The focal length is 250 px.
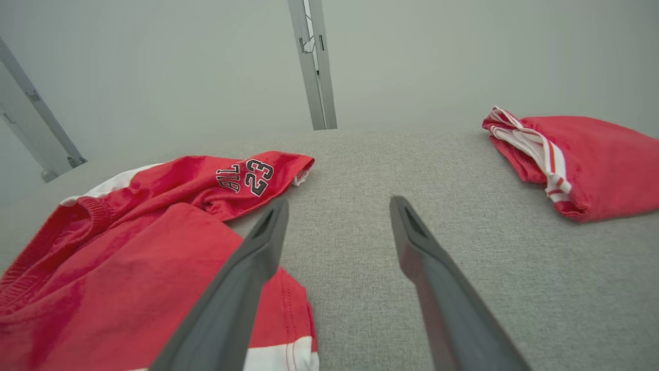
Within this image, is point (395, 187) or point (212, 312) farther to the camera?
point (395, 187)

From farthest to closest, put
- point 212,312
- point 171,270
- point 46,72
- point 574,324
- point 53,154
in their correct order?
point 53,154 > point 46,72 > point 171,270 > point 574,324 > point 212,312

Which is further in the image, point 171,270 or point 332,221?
point 332,221

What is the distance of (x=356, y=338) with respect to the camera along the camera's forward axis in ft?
0.56

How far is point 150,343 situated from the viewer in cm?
18.0

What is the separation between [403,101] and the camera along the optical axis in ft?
2.33

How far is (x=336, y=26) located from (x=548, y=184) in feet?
1.94

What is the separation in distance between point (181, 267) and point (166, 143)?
2.832 ft

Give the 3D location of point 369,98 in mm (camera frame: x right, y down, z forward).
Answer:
(116, -242, 719)

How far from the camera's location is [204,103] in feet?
2.62

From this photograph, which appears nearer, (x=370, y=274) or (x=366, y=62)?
(x=370, y=274)

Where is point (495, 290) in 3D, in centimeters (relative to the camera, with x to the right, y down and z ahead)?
(11.9, 7.6, 17.9)

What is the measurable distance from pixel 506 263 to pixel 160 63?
94.5 centimetres

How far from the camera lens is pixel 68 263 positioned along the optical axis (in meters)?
0.23

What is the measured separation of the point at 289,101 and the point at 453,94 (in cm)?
45.9

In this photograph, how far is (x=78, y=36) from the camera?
0.72 meters

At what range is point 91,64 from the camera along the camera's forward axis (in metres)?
0.77

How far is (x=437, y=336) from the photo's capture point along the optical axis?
6.4 cm

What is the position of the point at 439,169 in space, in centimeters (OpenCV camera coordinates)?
(13.0, -1.7, 29.9)

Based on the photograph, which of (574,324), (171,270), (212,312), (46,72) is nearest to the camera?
(212,312)

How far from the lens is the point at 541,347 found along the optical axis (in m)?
0.15

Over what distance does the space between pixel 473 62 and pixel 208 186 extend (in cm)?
68.5

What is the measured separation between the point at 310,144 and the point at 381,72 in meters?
0.40
